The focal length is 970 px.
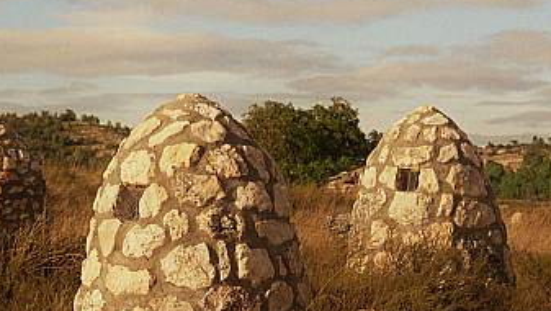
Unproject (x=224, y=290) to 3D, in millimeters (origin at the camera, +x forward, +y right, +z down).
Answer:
(4823, -252, 668)

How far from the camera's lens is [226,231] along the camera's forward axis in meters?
4.93

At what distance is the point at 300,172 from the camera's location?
2383cm

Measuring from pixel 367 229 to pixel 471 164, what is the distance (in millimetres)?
1156

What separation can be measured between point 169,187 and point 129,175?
27 cm

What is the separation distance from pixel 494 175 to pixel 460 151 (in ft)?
71.8

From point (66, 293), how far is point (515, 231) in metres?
9.27

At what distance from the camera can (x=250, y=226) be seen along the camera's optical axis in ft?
16.4

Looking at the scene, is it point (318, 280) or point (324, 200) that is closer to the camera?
point (318, 280)

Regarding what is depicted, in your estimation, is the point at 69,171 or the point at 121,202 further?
the point at 69,171

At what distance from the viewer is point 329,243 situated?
34.6 ft

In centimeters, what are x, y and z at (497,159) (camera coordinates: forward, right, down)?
(3596, 809, 15)

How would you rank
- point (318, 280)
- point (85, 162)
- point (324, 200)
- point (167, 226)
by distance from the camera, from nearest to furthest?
point (167, 226), point (318, 280), point (324, 200), point (85, 162)

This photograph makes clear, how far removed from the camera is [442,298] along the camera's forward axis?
804 cm

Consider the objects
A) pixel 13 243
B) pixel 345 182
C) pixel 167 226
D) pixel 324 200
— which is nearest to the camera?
pixel 167 226

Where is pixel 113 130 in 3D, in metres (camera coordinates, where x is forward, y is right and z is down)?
(39.16, -6.55, -1.02)

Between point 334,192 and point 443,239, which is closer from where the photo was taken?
point 443,239

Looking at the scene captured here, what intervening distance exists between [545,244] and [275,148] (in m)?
10.9

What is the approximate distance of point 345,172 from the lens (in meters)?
23.8

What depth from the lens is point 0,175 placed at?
36.4 feet

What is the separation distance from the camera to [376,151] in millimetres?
9621

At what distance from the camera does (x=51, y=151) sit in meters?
31.6

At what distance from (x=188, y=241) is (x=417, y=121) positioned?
16.3 ft
